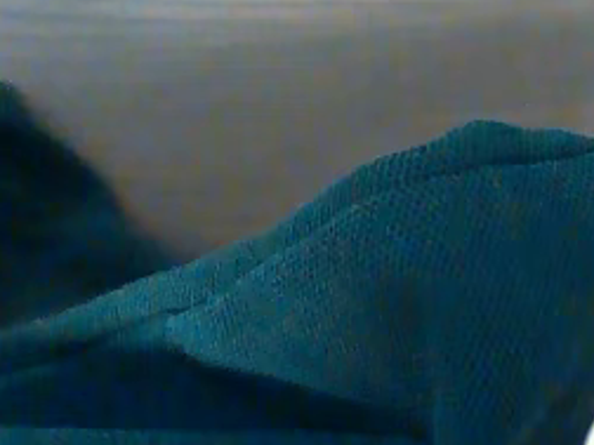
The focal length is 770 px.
Estimate the distance that separates the surface at (281, 15) and the surface at (203, 95).
Approximately 6.4 cm
For this photo, is the surface at (203, 95) or the surface at (540, 109) closer to the camera?
The surface at (540, 109)
Tell me the distance from the viewpoint to the surface at (281, 15).
Approximately 44.9 cm
